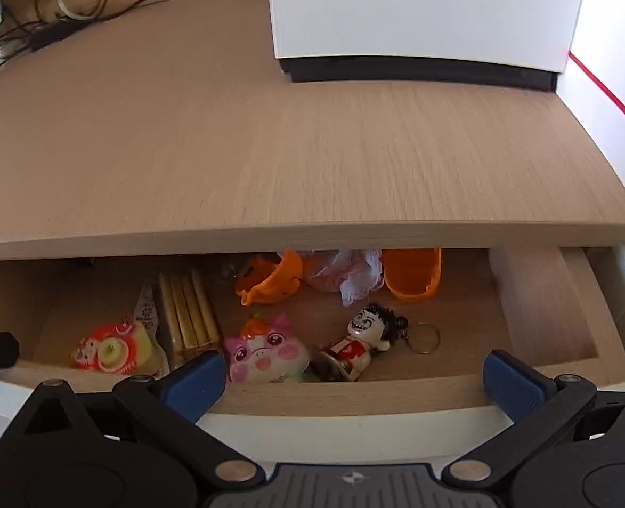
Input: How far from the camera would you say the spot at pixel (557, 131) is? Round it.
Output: I'd say 21 centimeters.
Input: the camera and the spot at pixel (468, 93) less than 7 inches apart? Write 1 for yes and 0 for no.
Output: 0
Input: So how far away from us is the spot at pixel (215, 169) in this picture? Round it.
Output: The camera is 21 centimeters from the spot at pixel (215, 169).
